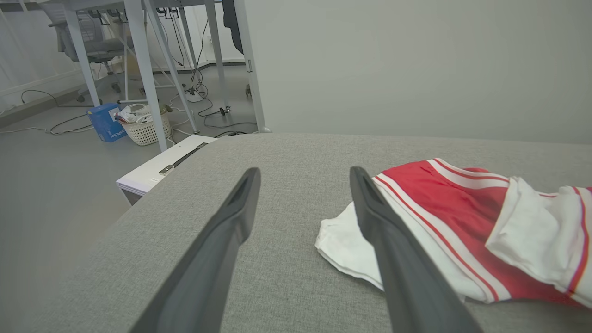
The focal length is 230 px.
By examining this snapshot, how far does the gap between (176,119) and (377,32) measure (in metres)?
1.422

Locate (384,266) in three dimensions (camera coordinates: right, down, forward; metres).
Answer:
(0.028, 0.033, 0.070)

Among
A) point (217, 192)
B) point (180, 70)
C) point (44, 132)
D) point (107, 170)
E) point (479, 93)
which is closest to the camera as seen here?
point (217, 192)

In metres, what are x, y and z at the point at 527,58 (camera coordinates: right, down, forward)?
(0.488, -0.212, 0.448)

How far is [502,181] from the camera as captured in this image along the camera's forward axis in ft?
0.721

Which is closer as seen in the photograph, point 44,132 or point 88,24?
point 44,132

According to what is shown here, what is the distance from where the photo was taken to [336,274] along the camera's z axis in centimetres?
19.5

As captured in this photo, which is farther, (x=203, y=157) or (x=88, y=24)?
(x=88, y=24)

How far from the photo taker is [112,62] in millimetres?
2038

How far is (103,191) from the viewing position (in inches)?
37.80

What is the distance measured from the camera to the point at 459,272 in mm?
183

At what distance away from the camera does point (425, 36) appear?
482mm

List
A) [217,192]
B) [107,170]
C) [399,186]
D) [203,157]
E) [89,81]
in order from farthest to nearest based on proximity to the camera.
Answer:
[89,81]
[107,170]
[203,157]
[217,192]
[399,186]

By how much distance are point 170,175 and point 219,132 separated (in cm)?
99.4

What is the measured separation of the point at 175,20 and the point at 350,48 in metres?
2.335

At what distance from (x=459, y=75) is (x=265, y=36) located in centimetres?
47.3

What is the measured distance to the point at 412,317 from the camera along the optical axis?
0.051 meters

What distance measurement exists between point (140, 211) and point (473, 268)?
37.6 cm

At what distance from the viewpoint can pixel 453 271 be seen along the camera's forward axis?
7.27 inches

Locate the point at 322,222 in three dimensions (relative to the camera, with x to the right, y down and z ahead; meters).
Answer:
(0.028, 0.066, 0.237)

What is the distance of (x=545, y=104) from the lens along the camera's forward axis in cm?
48.4

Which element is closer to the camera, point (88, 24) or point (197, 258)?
point (197, 258)

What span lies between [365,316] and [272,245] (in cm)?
10.0
